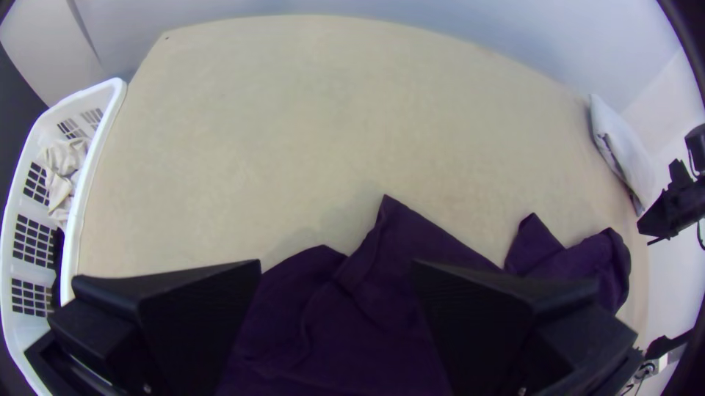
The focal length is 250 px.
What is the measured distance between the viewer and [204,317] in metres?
0.063

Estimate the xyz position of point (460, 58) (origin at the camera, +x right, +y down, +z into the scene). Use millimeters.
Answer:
(204, -234, 324)

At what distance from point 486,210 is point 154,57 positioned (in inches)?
20.32

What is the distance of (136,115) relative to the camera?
0.242m

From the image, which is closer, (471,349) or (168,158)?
(471,349)

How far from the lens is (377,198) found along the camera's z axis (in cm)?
22.9

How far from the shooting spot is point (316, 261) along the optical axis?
0.652 feet

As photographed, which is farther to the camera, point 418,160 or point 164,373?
point 418,160

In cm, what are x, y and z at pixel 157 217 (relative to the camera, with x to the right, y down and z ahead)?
(-17.3, 1.4, 20.4)

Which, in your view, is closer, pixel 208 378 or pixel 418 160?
pixel 208 378

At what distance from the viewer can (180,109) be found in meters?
0.247

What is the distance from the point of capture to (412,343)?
18.2 centimetres

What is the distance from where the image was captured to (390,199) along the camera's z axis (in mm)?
219

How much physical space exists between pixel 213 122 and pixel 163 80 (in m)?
0.137

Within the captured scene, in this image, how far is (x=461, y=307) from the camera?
0.069 m

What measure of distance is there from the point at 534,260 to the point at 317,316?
240mm

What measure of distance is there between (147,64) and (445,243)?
18.75 inches

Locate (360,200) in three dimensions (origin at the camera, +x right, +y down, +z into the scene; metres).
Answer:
(0.023, -0.002, 0.227)

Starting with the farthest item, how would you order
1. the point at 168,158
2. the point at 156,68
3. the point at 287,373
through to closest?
1. the point at 156,68
2. the point at 168,158
3. the point at 287,373

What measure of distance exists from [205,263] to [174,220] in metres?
0.054

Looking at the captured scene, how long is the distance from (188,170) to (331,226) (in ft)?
0.503

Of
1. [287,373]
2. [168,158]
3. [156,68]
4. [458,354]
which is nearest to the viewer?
[458,354]

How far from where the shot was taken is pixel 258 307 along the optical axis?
183mm
